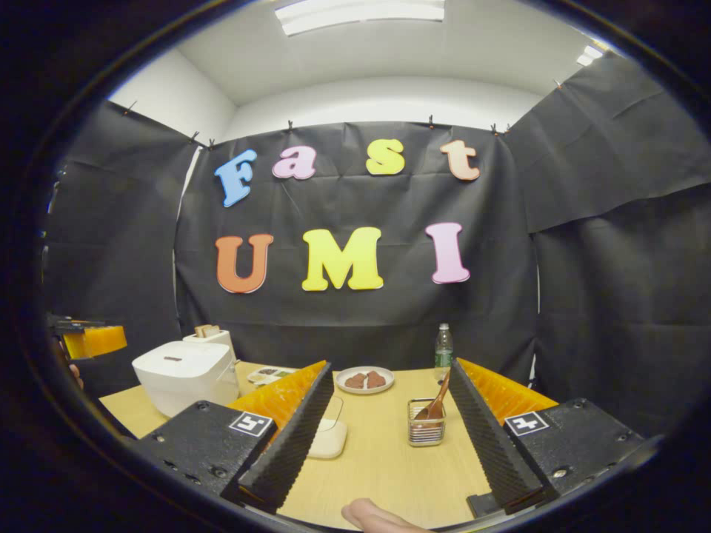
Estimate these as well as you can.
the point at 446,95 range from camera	1.271 meters
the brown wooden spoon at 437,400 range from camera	0.407 meters
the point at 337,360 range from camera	0.957 meters
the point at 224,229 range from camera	1.046 meters
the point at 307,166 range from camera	1.135 meters
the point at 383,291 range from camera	1.003 meters
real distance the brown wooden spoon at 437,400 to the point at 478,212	0.963 meters
